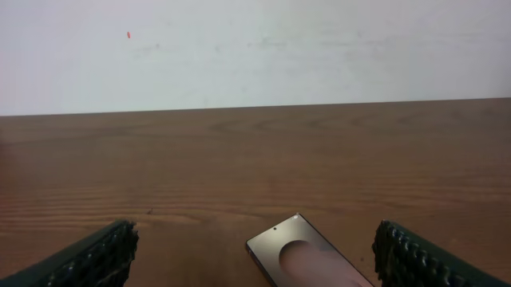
Distance between end-effector fingertips and the phone seen at (299, 260)? Report lengths in m. Number only.
0.187
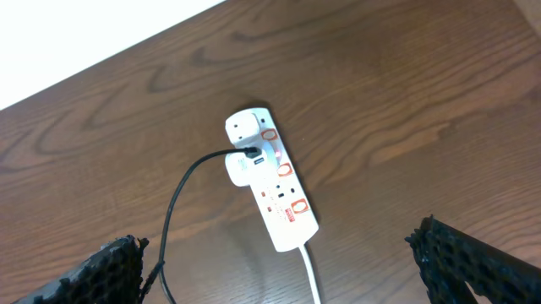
Distance between end-effector fingertips and the white elongated power strip? Report lengths in m. Number only.
0.264
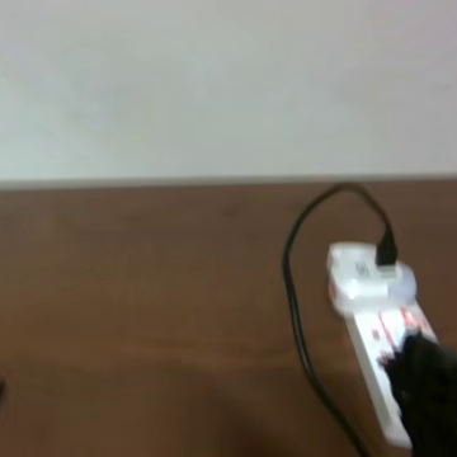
Distance between end-effector fingertips and the white adaptor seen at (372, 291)? Report lengths in m. Number only.
0.309
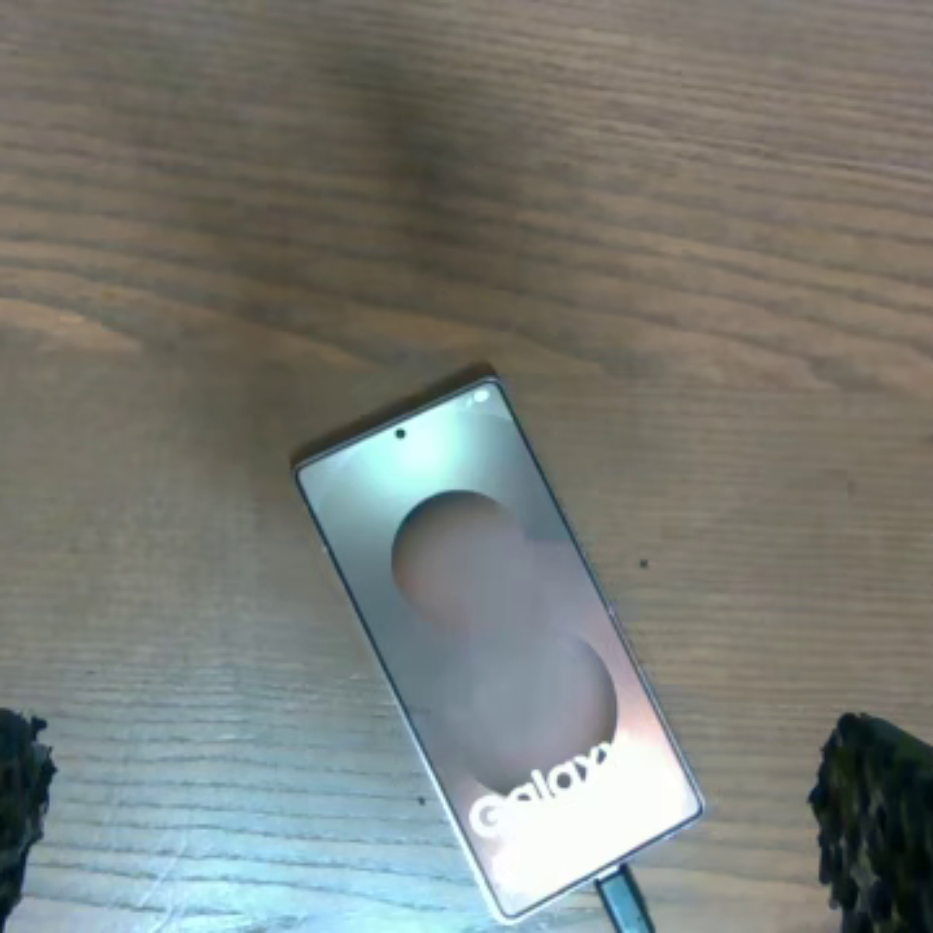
Distance between end-effector fingertips and the phone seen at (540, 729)? Report lengths in m. Number only.
0.187
